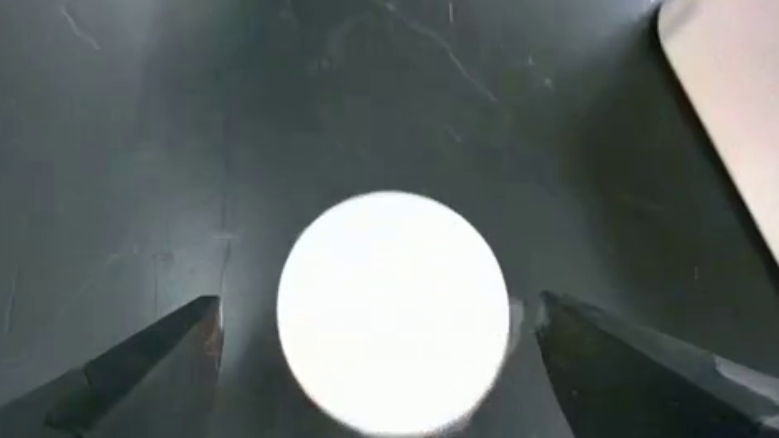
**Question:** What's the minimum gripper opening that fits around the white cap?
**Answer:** 4.4cm

